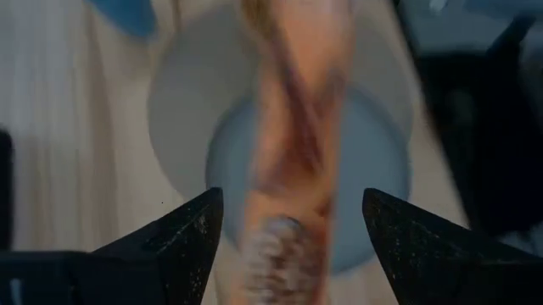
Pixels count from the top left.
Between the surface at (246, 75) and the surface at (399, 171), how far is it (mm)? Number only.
249
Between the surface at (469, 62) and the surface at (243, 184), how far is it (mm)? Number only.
381
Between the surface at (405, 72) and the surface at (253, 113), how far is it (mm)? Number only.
234
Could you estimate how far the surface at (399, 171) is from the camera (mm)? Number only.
357
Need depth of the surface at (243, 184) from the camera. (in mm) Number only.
361
